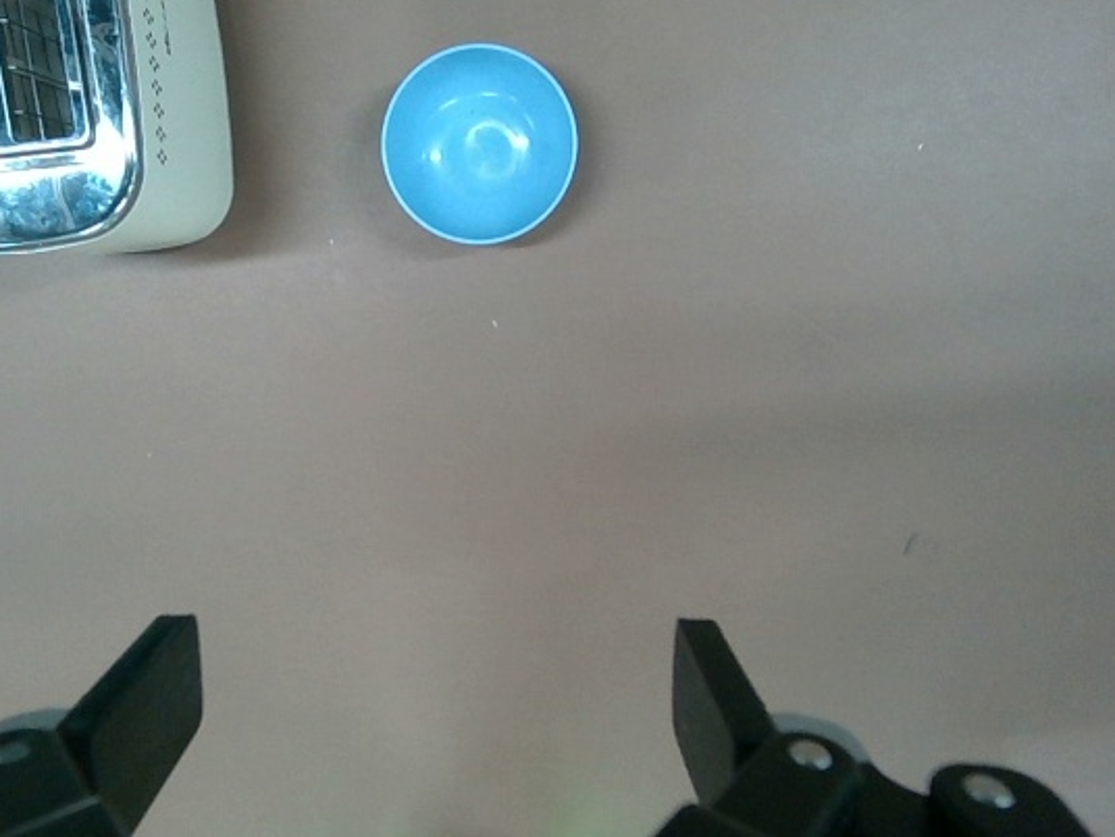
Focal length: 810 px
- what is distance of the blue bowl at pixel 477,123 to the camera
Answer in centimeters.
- 58.2 cm.
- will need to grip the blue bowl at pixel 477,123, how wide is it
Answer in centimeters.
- 13.7 cm.
